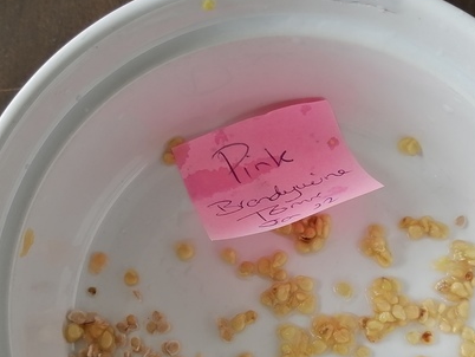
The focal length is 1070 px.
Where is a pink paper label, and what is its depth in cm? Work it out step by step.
Pixel: (269, 170)
Endpoints: (187, 187), (352, 154)
Apparent size = √((352 − 187)² + (187 − 154)²) = 168 px
True size ≈ 4.9 cm
Distance from the camera = focal length × true size ÷ apparent size = 1070 × 4.9 ÷ 168 = 31.2 cm
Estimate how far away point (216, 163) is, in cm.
31.4
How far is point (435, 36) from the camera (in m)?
0.28
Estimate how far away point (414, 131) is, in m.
0.31
